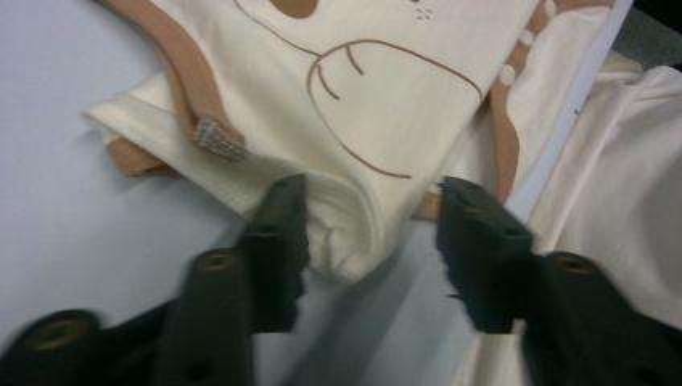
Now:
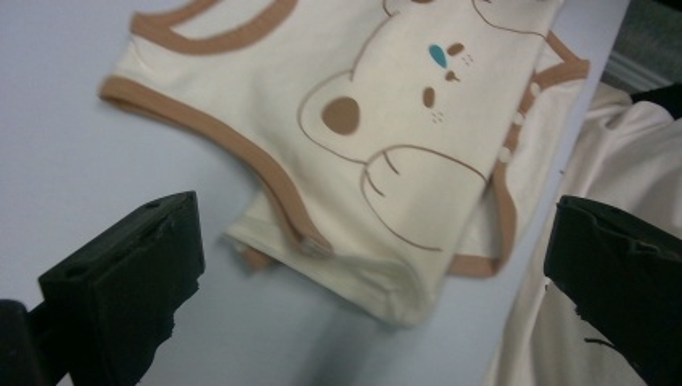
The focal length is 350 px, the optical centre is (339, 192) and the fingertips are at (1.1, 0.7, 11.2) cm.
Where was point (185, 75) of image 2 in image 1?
out of view
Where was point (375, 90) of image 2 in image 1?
out of view
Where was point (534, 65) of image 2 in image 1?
out of view
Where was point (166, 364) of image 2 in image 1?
out of view
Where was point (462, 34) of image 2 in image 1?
out of view
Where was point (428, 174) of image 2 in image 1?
[404, 79]
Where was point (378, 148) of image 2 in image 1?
[339, 40]
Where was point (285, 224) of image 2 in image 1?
[182, 108]
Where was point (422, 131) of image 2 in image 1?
[402, 26]
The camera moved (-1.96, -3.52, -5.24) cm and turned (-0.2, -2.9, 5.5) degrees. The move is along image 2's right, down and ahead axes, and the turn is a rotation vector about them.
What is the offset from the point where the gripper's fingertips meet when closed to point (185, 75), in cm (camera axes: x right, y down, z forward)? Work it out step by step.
Match in image 1: out of view, so can't triangulate
Estimated depth ≈ 19.9 cm
Right of the camera = (x - centre x) · depth / focal length = (185 - 339) · 19.9 / 350 = -8.8 cm
Down from the camera = (y - centre y) · depth / focal length = (75 - 192) · 19.9 / 350 = -6.7 cm
Offset = (right, down, depth) - fingertips = (-8.8, -6.7, 19.9) - (1.1, 0.7, 11.2) = (-9.9, -7.4, 8.7) cm
Would closing now pinch that exact spot? no
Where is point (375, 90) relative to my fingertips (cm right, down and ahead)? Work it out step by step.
Match in image 1: out of view, so can't triangulate
Estimated depth ≈ 19.5 cm
Right of the camera = (x - centre x) · depth / focal length = (375 - 339) · 19.5 / 350 = 2.0 cm
Down from the camera = (y - centre y) · depth / focal length = (90 - 192) · 19.5 / 350 = -5.7 cm
Offset = (right, down, depth) - fingertips = (2.0, -5.7, 19.5) - (1.1, 0.7, 11.2) = (0.9, -6.4, 8.3) cm
Would closing now pinch that exact spot? no
